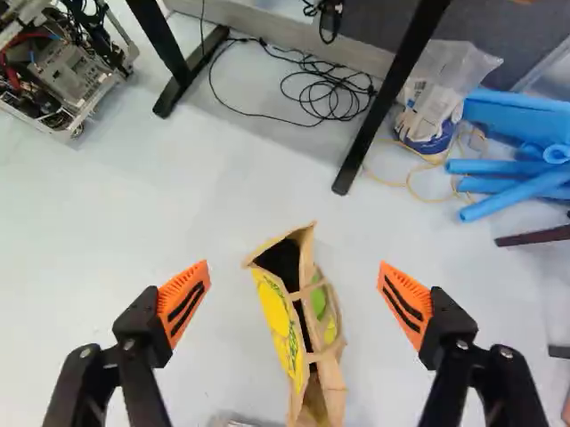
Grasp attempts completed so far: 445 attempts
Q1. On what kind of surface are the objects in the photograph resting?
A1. A pale, smooth floor.

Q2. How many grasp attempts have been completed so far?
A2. 445 attempts.

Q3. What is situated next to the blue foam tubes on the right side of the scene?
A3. A clear plastic bag with a white and blue item is next to the blue foam tubes.

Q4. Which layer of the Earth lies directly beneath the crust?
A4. The mantle.

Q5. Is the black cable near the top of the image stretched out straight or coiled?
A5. The black cable is loosely coiled.

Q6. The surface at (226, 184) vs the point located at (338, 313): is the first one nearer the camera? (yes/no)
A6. no

